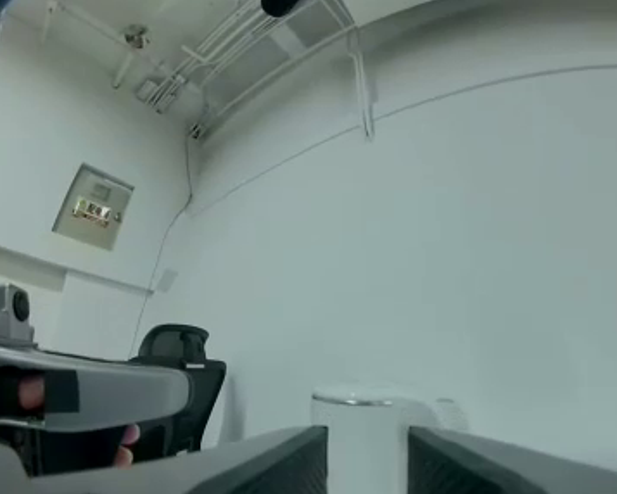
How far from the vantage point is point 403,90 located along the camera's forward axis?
1218 mm

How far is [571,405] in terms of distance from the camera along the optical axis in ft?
1.092

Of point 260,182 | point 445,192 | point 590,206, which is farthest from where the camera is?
point 260,182

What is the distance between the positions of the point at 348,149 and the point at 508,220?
816 mm

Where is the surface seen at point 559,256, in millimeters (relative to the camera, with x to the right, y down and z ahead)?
(657, -6, 502)

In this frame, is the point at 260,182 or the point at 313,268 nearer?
the point at 313,268

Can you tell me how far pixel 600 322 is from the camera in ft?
1.204

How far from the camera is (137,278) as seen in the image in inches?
73.20

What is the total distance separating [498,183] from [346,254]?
0.584 metres

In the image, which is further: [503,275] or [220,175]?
[220,175]

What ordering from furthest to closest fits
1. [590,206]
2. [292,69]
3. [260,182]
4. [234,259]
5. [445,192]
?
[292,69] > [260,182] > [234,259] > [445,192] > [590,206]

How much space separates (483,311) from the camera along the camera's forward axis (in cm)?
57.8

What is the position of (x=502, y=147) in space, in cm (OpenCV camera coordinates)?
(64.6, -38.1, 75.0)

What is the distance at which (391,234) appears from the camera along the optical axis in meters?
0.882

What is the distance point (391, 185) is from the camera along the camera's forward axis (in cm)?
97.9

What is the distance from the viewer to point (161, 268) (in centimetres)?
198.2

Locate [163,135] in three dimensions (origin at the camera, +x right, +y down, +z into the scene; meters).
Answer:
(-1.331, -1.032, 2.312)

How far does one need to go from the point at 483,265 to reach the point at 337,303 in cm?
49.8

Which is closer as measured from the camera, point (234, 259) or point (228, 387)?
point (228, 387)

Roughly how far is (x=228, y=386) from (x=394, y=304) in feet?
2.779

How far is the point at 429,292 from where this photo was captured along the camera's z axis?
70.2cm

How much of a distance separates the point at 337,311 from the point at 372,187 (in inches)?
20.30

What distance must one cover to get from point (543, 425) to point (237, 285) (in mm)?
1336
